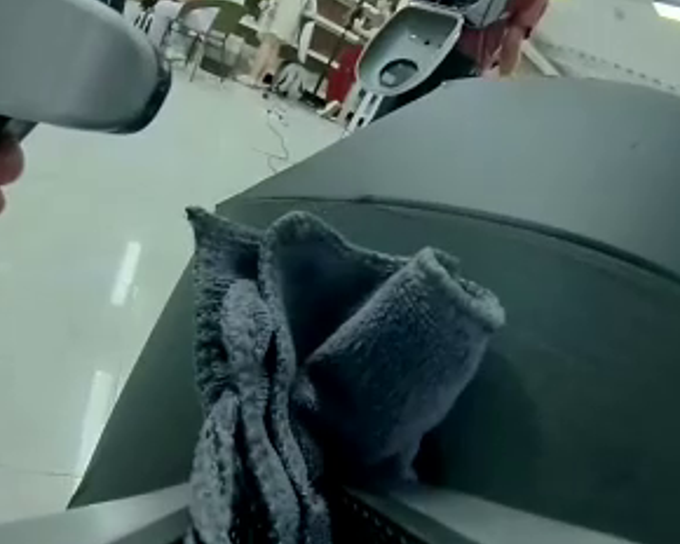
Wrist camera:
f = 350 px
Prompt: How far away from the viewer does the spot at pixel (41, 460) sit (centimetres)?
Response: 34.1cm

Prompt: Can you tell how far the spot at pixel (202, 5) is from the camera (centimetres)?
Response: 212.4cm

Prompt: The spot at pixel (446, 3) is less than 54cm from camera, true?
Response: No

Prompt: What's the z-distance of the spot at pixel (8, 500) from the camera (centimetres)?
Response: 27.9cm

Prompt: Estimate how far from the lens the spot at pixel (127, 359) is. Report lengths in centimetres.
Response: 53.6cm

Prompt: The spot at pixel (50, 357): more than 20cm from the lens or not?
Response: Yes

